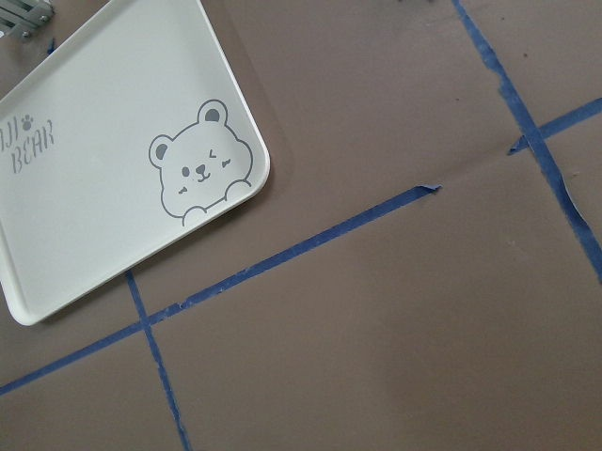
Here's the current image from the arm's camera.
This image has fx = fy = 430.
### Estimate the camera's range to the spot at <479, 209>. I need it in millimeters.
The range from the camera to the spot at <479, 209> is 330 mm.

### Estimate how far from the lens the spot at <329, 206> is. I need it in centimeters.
The spot at <329, 206> sits 37.7 cm from the camera.

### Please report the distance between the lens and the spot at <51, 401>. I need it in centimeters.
The spot at <51, 401> lies at roughly 50.4 cm from the camera.

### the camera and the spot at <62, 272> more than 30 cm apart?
Yep

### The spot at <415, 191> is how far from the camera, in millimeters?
The estimated depth of the spot at <415, 191> from the camera is 349 mm.

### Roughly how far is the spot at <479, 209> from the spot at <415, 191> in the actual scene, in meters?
The vector from the spot at <479, 209> to the spot at <415, 191> has a length of 0.050 m.

